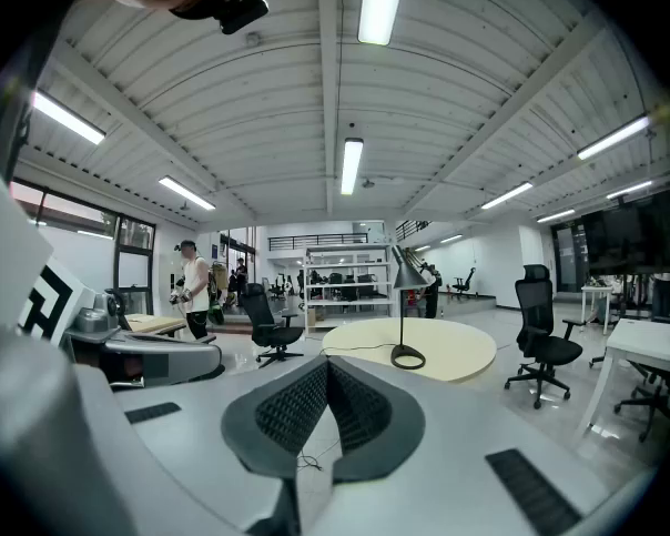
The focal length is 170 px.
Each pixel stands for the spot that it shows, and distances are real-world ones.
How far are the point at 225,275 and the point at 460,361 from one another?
6.106m

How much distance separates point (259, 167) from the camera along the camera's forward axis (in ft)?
7.907

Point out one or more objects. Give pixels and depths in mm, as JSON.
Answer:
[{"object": "lamp", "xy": [407, 275], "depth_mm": 662}]

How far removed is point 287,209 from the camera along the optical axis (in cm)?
421.0

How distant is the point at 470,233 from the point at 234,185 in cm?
687.7

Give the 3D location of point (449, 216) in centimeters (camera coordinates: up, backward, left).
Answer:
(150.7, -433.4, -338.0)

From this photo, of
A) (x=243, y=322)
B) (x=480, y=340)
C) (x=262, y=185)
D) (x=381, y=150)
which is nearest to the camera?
(x=480, y=340)

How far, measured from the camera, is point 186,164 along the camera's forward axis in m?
1.767

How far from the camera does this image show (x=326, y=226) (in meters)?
5.527

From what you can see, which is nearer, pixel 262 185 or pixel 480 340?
pixel 480 340

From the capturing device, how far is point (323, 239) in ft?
18.035

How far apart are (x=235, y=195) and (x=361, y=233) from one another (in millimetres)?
3906

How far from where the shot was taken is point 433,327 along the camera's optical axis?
3.612 feet

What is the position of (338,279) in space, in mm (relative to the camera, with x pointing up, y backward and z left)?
(-256, -3840, -90)

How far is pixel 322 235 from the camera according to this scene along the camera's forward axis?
547.6 centimetres

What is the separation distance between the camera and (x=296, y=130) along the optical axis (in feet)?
5.779

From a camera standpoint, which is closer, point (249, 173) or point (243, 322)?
point (249, 173)

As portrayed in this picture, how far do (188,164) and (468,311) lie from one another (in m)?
7.142
